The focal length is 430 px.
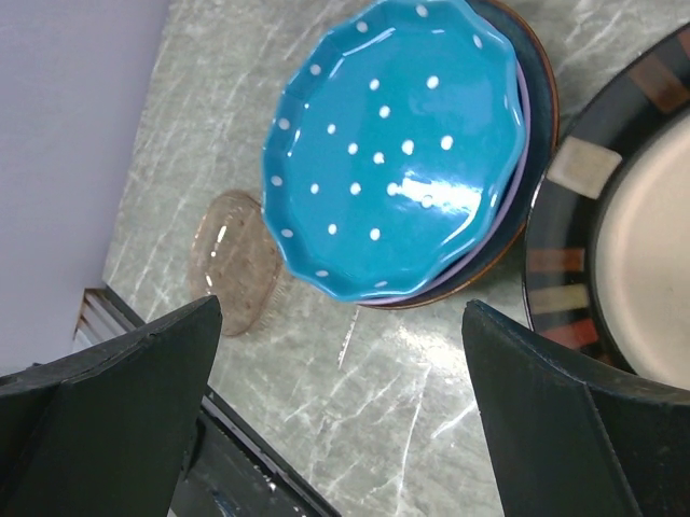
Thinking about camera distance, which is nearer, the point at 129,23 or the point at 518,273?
the point at 518,273

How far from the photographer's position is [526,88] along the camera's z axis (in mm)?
223

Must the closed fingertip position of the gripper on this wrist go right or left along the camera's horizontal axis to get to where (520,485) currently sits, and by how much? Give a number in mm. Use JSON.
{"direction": "right", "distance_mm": 44}

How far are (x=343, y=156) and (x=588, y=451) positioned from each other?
25.6cm

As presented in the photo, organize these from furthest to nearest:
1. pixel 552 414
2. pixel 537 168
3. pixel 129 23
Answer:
pixel 129 23 → pixel 537 168 → pixel 552 414

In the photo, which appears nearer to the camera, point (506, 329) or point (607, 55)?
point (506, 329)

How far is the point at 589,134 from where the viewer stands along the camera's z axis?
0.202 meters

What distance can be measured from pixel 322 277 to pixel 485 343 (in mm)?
173

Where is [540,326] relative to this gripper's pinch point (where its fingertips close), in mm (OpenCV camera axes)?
(98, 16, 60)

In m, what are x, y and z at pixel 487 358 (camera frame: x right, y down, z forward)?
(0.038, 0.029, 0.120)

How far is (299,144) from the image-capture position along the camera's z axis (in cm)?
32.6

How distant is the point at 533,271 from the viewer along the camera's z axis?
0.213 m

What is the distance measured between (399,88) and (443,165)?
0.065 meters

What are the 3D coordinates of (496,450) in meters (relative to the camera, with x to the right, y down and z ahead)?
(0.039, 0.052, 0.113)

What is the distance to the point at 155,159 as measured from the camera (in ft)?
1.993

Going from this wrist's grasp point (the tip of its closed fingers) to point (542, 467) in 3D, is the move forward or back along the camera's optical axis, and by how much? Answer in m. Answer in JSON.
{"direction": "back", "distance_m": 0.064}

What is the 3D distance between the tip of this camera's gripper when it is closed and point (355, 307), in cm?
20.9

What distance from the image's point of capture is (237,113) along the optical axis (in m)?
0.491

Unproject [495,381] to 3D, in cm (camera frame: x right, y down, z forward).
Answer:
(3.8, 3.4, 11.4)

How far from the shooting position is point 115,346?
3.83 inches

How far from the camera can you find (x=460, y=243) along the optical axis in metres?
0.226

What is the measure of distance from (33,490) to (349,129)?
10.52 inches

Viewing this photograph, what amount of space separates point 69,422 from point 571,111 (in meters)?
0.294

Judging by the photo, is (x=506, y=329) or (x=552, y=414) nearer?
(x=552, y=414)

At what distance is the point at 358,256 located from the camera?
28.4 centimetres

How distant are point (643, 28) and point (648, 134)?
0.099 m

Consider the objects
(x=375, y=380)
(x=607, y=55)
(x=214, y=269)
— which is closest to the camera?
(x=607, y=55)
